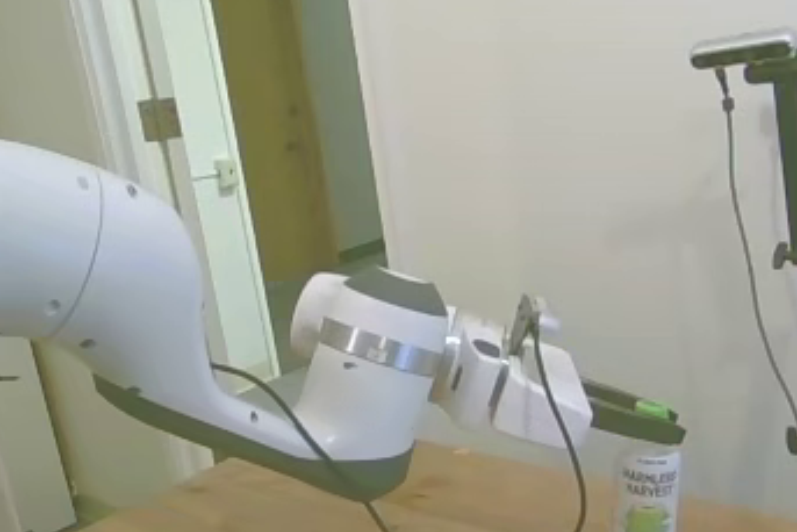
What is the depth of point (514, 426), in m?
0.73
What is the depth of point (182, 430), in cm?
60.2
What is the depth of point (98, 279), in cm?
52.2
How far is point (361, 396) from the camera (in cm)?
68.0
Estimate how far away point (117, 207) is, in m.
0.53
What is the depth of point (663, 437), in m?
0.81
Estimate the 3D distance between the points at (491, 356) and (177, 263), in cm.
27.5
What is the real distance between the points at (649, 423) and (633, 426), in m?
0.01
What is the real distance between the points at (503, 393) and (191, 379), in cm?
25.2
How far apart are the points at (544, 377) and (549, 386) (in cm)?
2.5
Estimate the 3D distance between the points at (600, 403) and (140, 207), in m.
0.42
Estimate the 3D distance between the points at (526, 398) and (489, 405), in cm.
3.3
